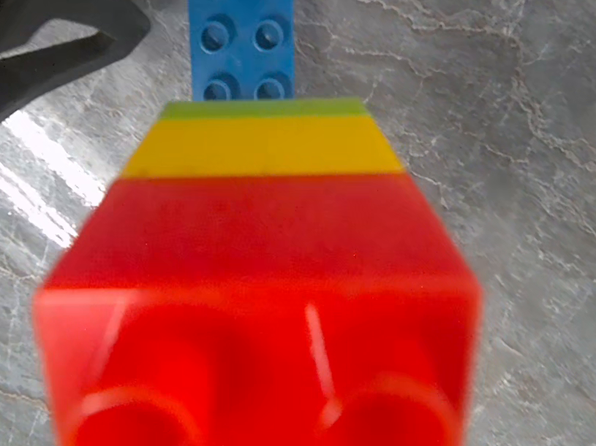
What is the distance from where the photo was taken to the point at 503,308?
19.6cm

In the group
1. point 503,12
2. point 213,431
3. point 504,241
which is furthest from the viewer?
point 504,241

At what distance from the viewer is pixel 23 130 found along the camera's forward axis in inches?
6.51

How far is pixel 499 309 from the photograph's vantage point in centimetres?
19.6

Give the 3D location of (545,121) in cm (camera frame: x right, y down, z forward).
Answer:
(8.5, -3.4, 17.4)

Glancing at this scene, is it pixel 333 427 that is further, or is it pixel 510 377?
pixel 510 377

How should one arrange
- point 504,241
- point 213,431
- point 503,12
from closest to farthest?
point 213,431
point 503,12
point 504,241

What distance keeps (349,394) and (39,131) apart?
0.158 meters

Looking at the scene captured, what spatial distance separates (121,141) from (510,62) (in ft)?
0.446

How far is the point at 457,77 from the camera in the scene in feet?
0.549

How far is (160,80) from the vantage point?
162 millimetres

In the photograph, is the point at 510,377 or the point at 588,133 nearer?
the point at 588,133

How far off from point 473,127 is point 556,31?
0.130 feet

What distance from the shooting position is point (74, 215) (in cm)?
17.6

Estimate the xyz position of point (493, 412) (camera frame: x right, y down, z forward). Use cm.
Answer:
(7.4, 6.6, 21.0)

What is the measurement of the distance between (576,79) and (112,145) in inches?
6.34

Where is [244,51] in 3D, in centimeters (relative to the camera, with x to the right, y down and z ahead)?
(-1.5, -4.6, 13.5)

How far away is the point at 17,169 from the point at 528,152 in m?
0.181

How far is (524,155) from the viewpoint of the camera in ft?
0.582

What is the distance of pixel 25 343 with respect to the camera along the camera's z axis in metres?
0.192

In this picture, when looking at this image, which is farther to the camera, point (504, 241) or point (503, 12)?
point (504, 241)

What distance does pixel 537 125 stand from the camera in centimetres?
17.4
